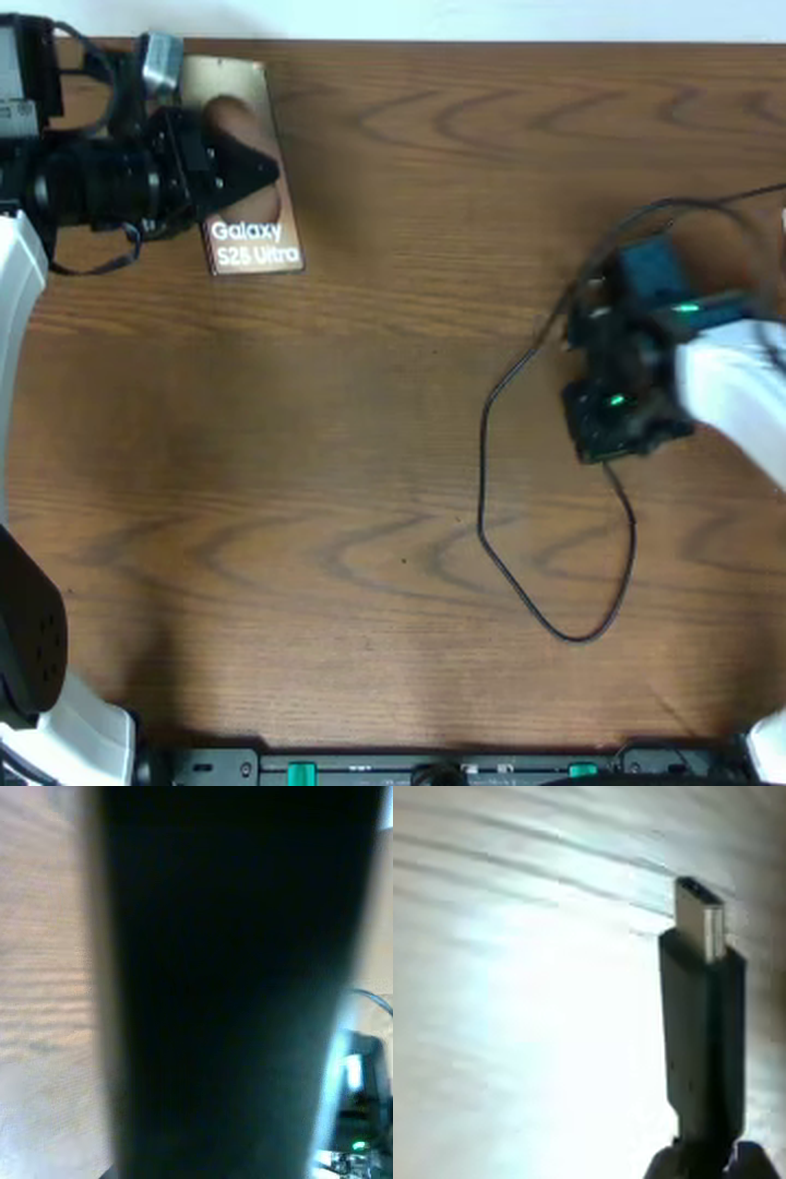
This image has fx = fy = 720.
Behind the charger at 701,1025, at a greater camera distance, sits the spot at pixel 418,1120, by 6 cm.
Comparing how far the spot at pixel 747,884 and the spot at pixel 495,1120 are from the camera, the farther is the spot at pixel 495,1120.
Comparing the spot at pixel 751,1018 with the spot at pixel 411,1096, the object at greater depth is the spot at pixel 411,1096.
